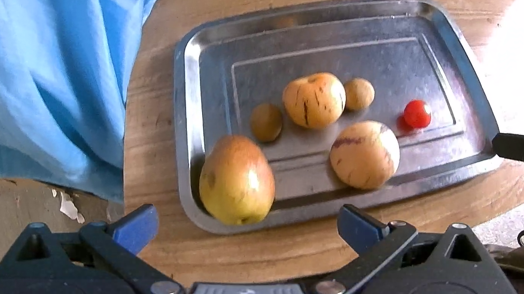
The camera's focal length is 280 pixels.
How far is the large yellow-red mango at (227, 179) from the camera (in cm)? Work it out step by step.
Actual span ~ 5.0 cm
Opposite edges: (199, 181), (274, 178)
Apparent span = sqrt((274 - 199)**2 + (181 - 178)**2) = 75 px
Distance = focal length * actual span / apparent span = 280 * 5.0 / 75 = 18.7 cm
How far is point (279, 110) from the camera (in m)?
0.223
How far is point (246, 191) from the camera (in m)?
0.172
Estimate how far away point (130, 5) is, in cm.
25.2
